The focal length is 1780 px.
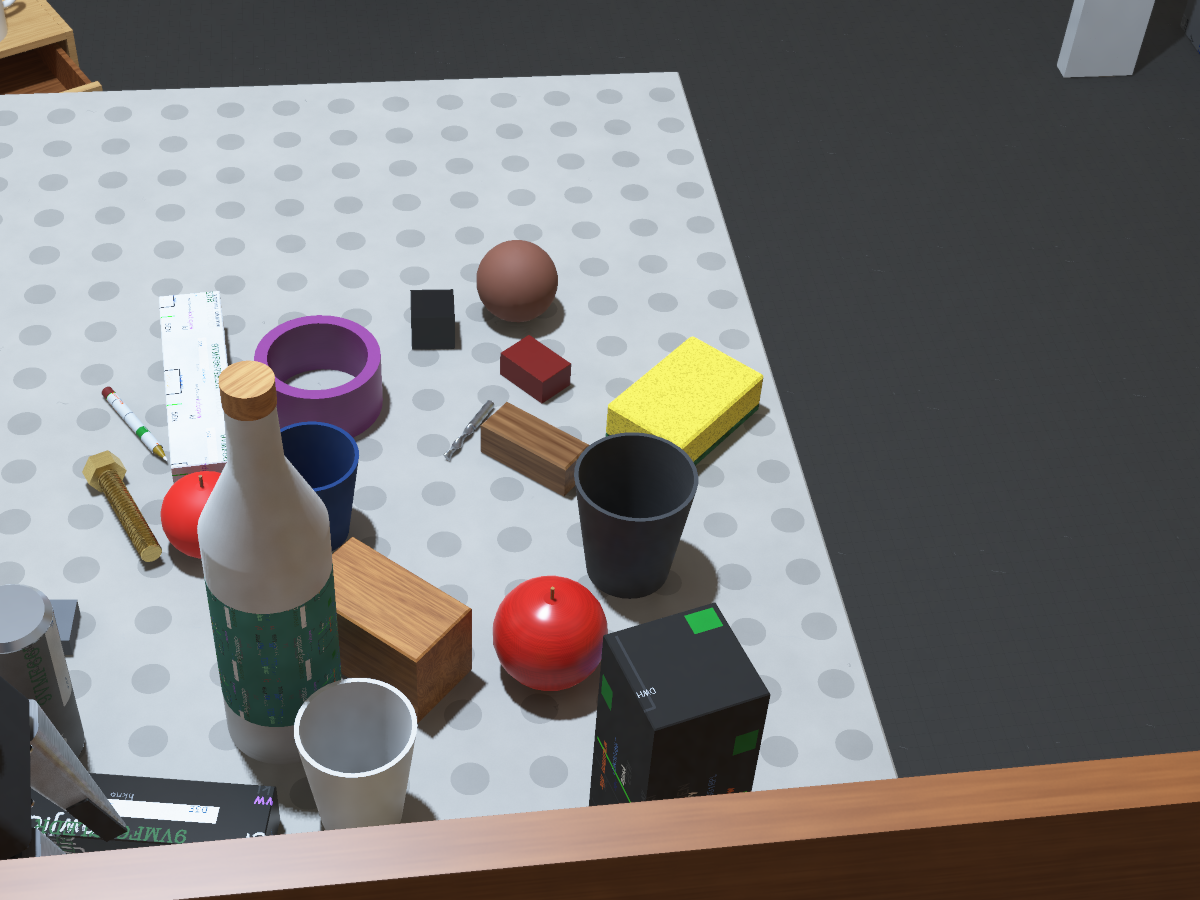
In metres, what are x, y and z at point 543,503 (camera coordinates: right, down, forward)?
(-0.042, 0.040, 1.323)

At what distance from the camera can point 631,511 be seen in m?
1.28

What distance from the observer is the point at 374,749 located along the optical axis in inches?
44.09

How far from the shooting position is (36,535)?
127.4 cm

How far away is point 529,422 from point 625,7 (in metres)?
2.17

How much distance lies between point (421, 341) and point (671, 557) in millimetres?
311

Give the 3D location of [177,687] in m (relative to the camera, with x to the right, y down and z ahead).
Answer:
(-0.281, 0.158, 1.185)

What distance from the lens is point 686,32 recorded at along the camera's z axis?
329.5 cm

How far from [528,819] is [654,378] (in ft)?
2.67

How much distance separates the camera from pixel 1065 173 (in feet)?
9.97

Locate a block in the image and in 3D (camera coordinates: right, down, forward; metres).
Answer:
(399,627), at (-0.129, 0.114, 1.147)

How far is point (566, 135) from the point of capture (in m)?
1.66

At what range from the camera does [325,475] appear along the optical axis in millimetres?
1286

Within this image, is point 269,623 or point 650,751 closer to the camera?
point 650,751

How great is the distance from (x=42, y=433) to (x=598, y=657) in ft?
1.57

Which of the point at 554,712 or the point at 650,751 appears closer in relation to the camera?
the point at 650,751

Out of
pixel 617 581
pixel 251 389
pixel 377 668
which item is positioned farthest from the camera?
pixel 617 581

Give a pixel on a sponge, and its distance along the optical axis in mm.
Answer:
(689, 399), 1358 mm

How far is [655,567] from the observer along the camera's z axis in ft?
4.06
